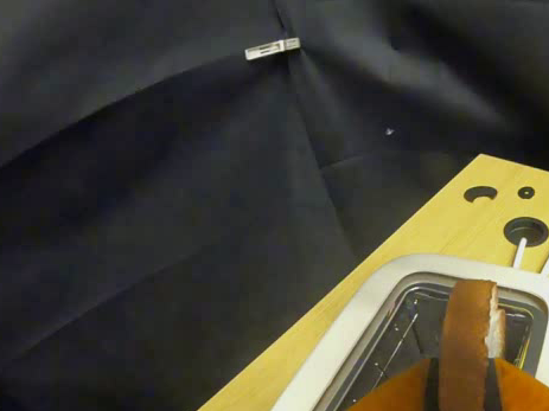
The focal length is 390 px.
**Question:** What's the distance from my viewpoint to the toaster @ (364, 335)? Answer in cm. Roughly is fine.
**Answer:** I'd estimate 17 cm.

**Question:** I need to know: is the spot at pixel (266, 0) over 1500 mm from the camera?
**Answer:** nope

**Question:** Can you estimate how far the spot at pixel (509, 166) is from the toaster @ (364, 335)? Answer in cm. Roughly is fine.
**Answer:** Close to 45 cm.

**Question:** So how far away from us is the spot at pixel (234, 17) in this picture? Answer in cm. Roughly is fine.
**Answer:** Maybe 61 cm.

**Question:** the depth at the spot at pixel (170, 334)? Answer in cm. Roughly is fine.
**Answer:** I'd estimate 69 cm.

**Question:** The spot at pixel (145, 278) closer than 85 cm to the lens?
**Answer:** yep

